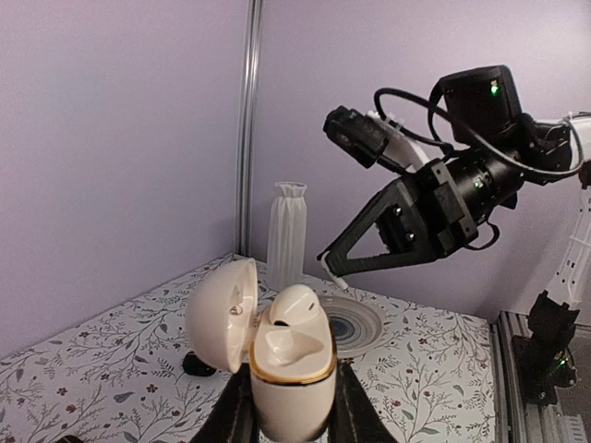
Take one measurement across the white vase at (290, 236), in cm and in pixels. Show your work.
Physical span ≈ 7.7 cm
Endpoints: (269, 235), (305, 237)
Span in pixels = √((305 − 269)² + (237 − 235)²) = 36 px
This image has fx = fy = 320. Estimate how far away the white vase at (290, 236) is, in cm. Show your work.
Distance = focal length × physical span ÷ span in pixels = 320 × 7.7 ÷ 36 = 68.4 cm
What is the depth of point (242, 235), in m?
0.918
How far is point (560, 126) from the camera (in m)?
0.227
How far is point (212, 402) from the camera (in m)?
0.373
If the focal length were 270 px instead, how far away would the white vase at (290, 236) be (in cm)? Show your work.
Distance = focal length × physical span ÷ span in pixels = 270 × 7.7 ÷ 36 = 57.8 cm
